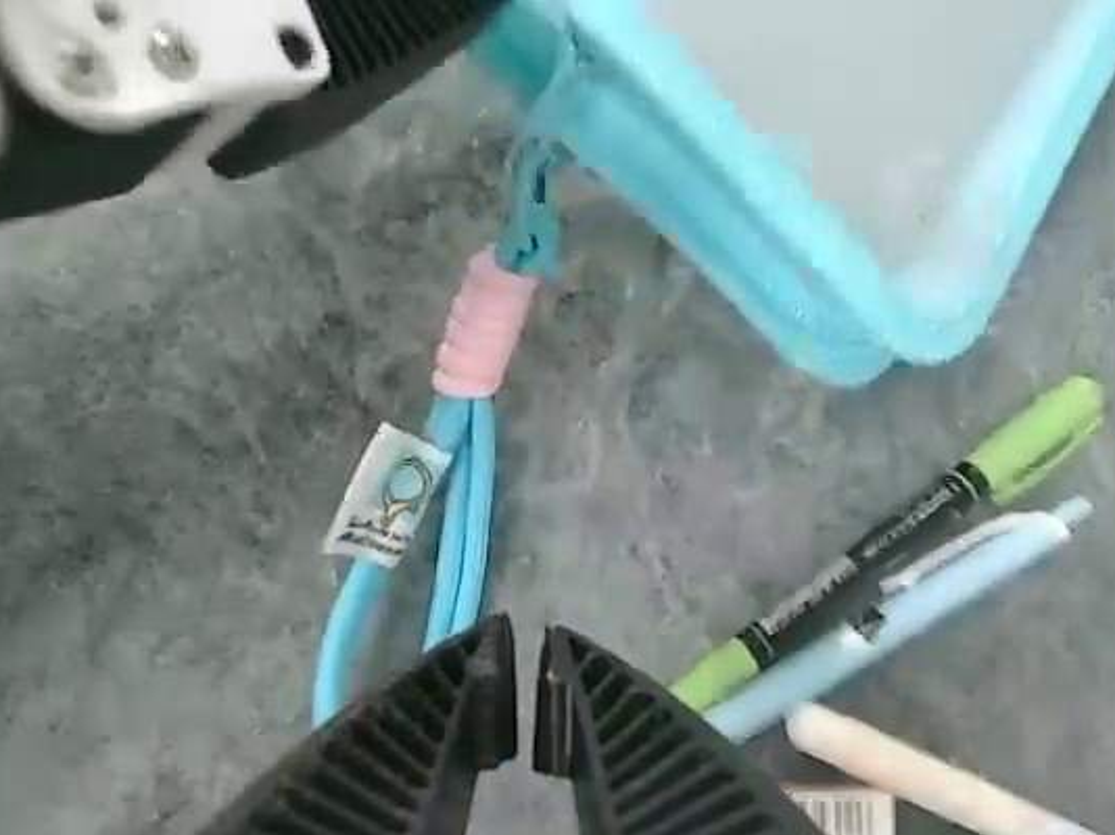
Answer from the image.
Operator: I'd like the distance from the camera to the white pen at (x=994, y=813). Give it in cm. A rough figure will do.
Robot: 24 centimeters
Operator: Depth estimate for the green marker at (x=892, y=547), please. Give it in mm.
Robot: 237 millimeters
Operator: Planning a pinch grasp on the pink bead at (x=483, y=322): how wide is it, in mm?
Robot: 17 millimeters
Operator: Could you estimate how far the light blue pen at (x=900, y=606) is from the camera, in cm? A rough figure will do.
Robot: 24 centimeters
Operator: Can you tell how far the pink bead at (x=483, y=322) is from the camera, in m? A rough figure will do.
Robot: 0.22 meters
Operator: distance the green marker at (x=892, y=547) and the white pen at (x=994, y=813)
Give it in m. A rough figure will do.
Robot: 0.07 meters
